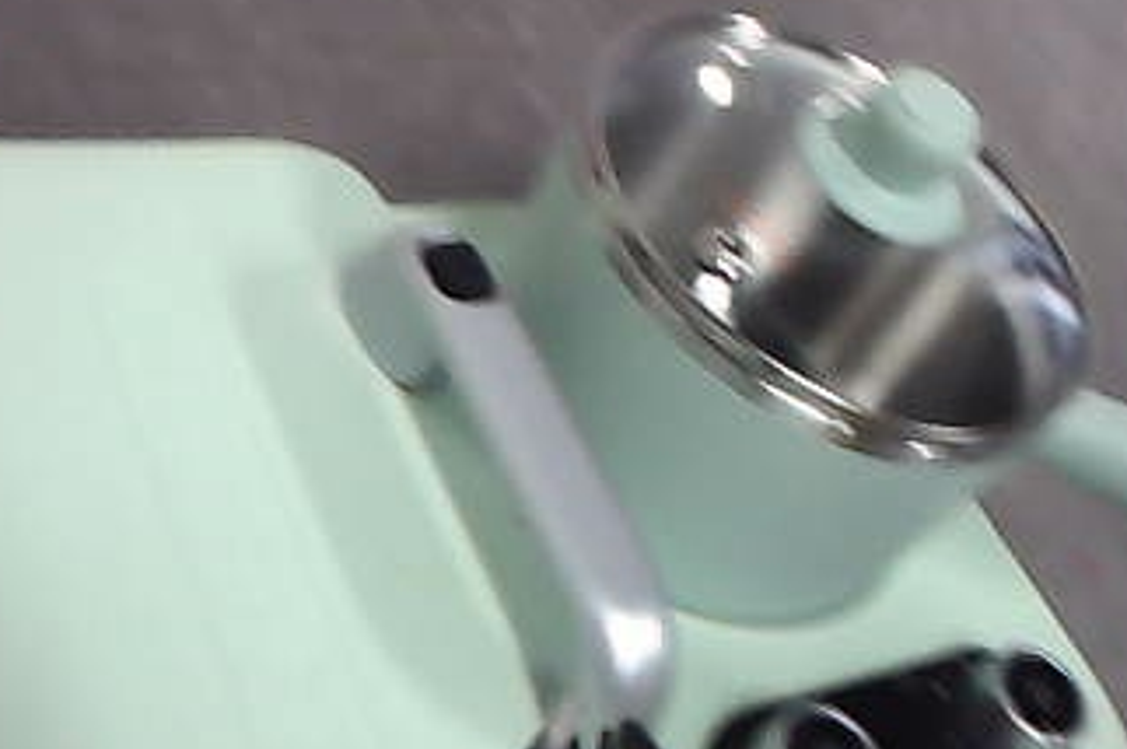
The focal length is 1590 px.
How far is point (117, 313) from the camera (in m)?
0.378
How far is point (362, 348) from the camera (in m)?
0.402
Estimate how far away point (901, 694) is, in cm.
45.0
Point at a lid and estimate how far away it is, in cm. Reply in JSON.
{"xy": [799, 201], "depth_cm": 41.7}
